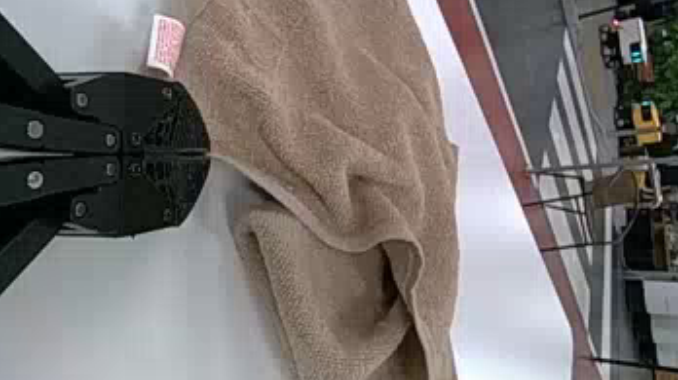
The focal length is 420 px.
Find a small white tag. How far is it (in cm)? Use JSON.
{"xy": [168, 28], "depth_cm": 19.8}
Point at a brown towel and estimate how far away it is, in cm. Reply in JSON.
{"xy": [306, 73], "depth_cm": 26.1}
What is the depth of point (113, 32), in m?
0.186
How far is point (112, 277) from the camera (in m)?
0.172
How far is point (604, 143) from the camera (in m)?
7.471
